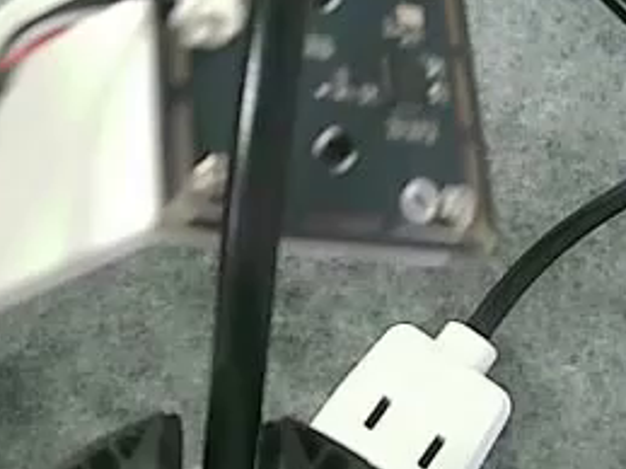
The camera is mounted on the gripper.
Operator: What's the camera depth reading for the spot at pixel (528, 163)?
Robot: 23.5 centimeters
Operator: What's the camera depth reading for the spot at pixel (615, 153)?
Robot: 23.7 centimeters
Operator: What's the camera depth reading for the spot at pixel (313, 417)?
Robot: 21.9 centimeters
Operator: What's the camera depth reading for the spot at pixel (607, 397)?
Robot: 22.2 centimeters
